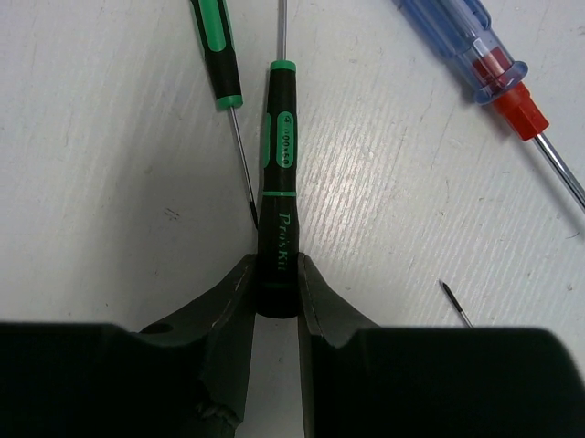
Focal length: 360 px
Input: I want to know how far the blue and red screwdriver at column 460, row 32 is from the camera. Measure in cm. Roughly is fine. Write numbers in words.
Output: Thirteen centimetres.
